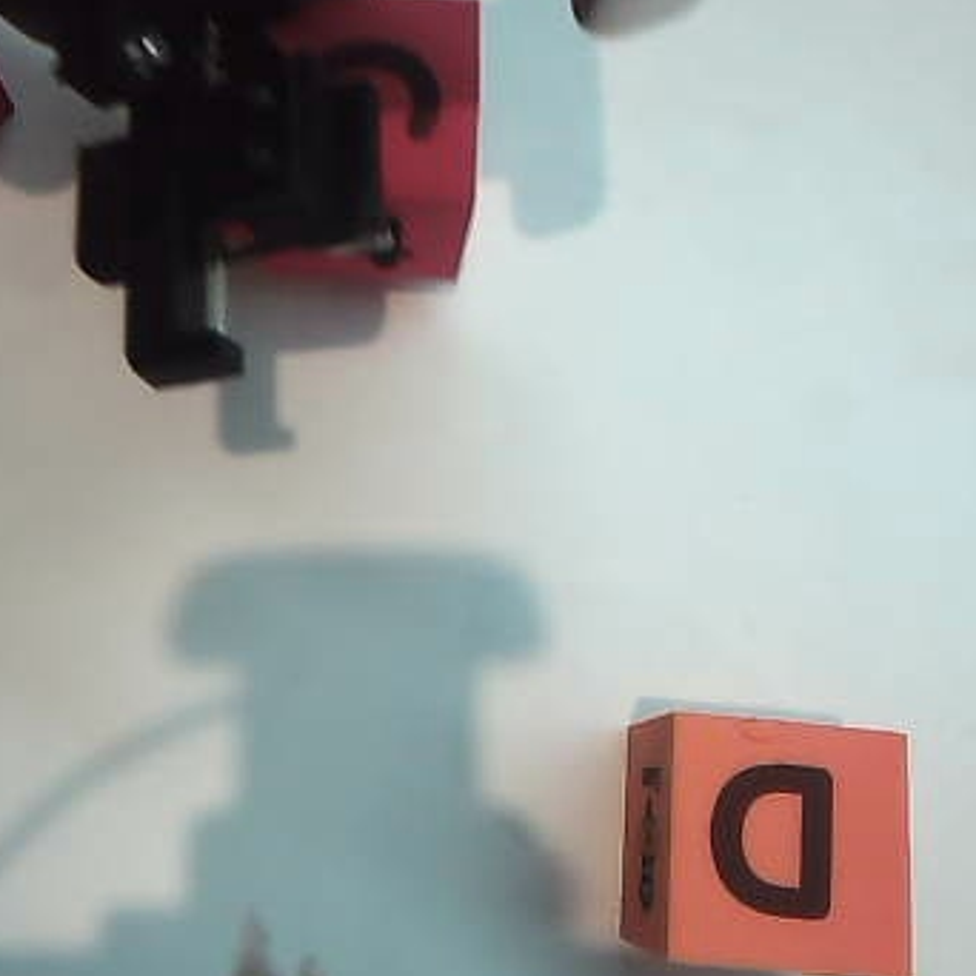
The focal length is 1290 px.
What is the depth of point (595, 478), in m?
0.340
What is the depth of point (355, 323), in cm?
34.8
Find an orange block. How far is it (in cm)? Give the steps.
Pixel: (769, 829)
Endpoints: (760, 966), (782, 724)
Apparent span = √((782 - 760)² + (966 - 724)²) = 243 px
Real span ≈ 4.9 cm
Distance = focal length × real span / apparent span = 1290 × 4.9 / 243 = 26.0 cm
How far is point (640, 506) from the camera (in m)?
0.339
